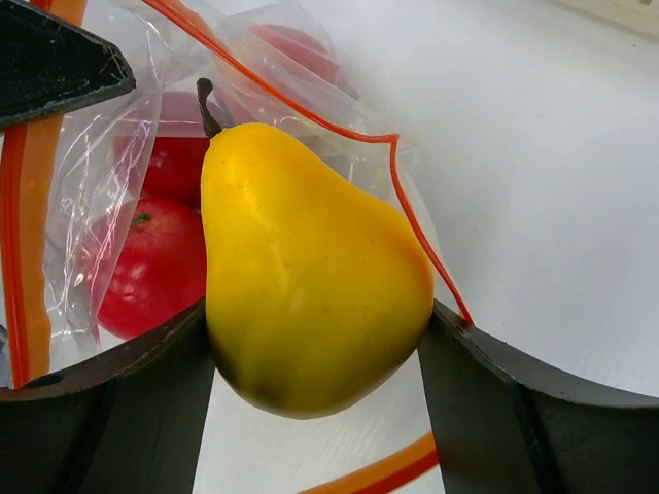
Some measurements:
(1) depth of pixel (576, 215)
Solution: 21.4cm
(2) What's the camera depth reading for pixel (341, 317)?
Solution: 10.0cm
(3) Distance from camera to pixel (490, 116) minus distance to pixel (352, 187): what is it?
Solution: 12.4cm
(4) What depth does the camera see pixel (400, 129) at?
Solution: 25.6cm
